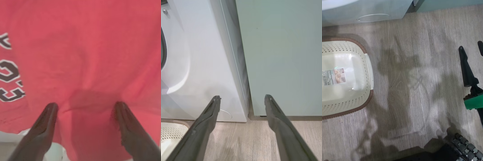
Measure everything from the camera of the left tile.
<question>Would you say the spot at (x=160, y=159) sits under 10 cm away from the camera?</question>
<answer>yes</answer>
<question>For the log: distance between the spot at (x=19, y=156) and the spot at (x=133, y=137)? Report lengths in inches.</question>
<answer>2.2</answer>
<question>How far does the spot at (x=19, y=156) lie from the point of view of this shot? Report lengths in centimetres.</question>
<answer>6.5</answer>
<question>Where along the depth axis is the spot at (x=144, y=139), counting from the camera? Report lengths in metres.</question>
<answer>0.072</answer>
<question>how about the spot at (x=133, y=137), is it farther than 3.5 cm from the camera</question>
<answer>yes</answer>
